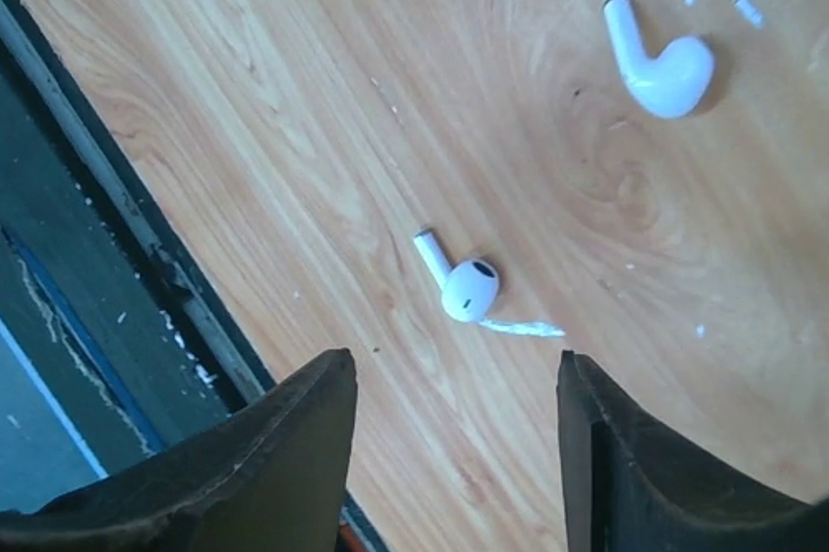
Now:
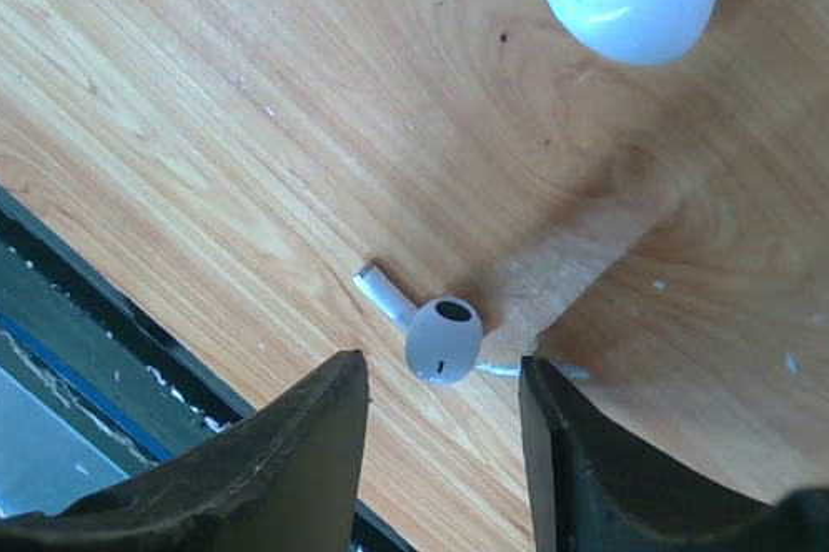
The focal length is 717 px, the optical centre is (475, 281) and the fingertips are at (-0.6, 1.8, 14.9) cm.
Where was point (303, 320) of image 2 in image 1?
[347, 273]
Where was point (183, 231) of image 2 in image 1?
[271, 188]
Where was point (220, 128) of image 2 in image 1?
[347, 114]
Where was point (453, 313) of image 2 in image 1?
[483, 270]
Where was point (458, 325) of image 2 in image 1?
[486, 278]
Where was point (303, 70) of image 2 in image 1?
[433, 87]
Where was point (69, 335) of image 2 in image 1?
[90, 273]
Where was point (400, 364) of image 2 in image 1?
[417, 317]
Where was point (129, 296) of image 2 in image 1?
[182, 239]
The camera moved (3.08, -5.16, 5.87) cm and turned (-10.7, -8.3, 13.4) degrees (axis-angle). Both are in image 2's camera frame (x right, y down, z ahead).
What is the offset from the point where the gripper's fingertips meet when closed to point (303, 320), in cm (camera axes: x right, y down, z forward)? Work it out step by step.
Match in image 1: (347, 273)
Lens distortion: small
Without the rotation = (347, 273) rotated by (10.7, 8.3, -13.4) degrees = (436, 158)
Shift in y = 158 - 320 = -162 px
Pixels from centre = 158 - 281 = -123 px
Depth = (focal length * move down - pixels from centre * move ahead) / shift = (717 * (-5.16) - (-123) * 5.87) / (-162) = (-3699.72 - (-722.01)) / (-162) = -2977.71 / (-162) = 18.4 cm
Right of the camera = (x - centre x) * depth / focal length = (303 - 475) * 18.4 / 717 = -4.4 cm
Down from the camera = (y - centre y) * depth / focal length = (320 - 281) * 18.4 / 717 = 1.0 cm
From the fingertips = (right, down, depth) - fingertips = (-4.4, 1.0, 18.4) - (-0.6, 1.8, 14.9) = (-3.8, -0.8, 3.5) cm
Is that point where the fingertips would close? no
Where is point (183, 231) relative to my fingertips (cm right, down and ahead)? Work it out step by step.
Match in image 1: (271, 188)
Lens distortion: small
Without the rotation = (271, 188) rotated by (10.7, 8.3, -13.4) degrees = (342, 92)
Shift in x = 342 - 183 = 159 px
Pixels from centre = 342 - 475 = -133 px
Depth = (focal length * move right - pixels from centre * move ahead) / shift = (717 * 3.08 - (-133) * 5.87) / 159 = (2208.36 - (-780.71)) / 159 = 2989.07 / 159 = 18.8 cm
Right of the camera = (x - centre x) * depth / focal length = (183 - 475) * 18.8 / 717 = -7.7 cm
Down from the camera = (y - centre y) * depth / focal length = (231 - 281) * 18.8 / 717 = -1.3 cm
From the fingertips = (right, down, depth) - fingertips = (-7.7, -1.3, 18.8) - (-0.6, 1.8, 14.9) = (-7.1, -3.1, 3.9) cm
Is that point where the fingertips would close? no
